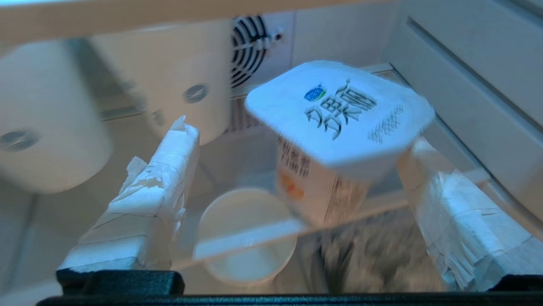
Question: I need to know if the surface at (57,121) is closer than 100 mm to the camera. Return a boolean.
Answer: False

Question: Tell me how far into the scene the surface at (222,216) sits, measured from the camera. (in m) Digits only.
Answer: 0.213

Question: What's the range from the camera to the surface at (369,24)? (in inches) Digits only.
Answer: 8.5

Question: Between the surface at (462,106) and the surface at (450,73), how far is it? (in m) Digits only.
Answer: 0.023

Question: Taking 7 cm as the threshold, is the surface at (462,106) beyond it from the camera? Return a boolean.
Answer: True

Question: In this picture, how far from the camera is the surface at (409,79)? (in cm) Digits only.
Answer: 21.2

